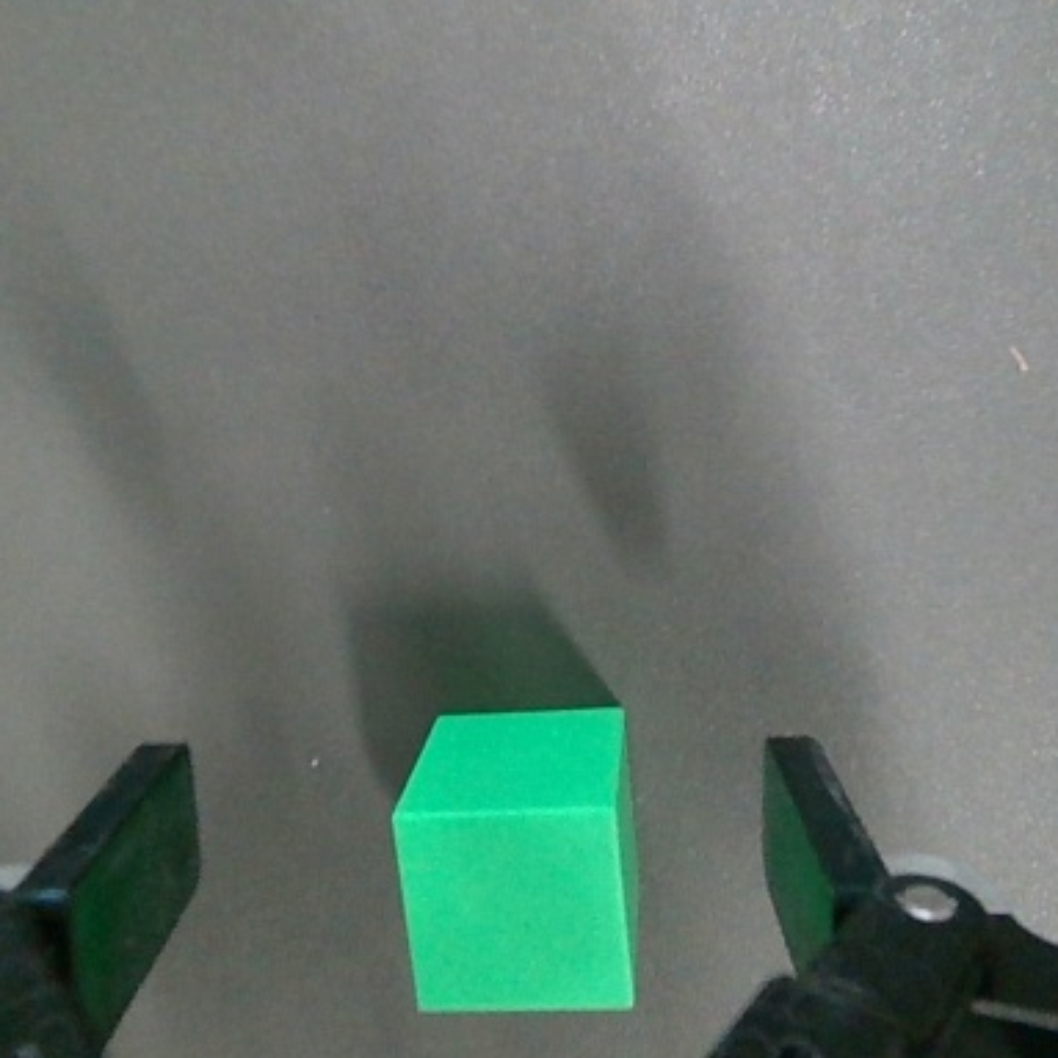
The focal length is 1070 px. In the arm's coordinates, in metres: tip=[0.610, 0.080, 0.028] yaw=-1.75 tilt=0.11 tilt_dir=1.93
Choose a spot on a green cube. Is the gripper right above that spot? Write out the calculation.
Green cube: at (517, 863)
Spot straight below the gripper: (482, 820)
Gap right in the picture ≈ 0.006 m
Gap up in the picture ≈ -0.004 m
Picture right, in the arm's axes = (cos(yaw), sin(yaw)) = (cos(-1.75), sin(-1.75)) = (-0.178, -0.984)
Picture up, in the arm's axes = (-sin(yaw), cos(yaw)) = (0.984, -0.178)
Move = gap right * picture right + gap up * picture up = 0.006 * (-0.178, -0.984) + (-0.004) * (0.984, -0.178) = (-0.005, -0.005) m
Target = tip + move = (0.610, 0.080) + (-0.005, -0.005) = (0.605, 0.075) m
Length of the move = sqrt((-0.005)^2 + (-0.005)^2) = 0.007 m
Lined up (within 0.02 m)? 0.007 < 0.02, so yes
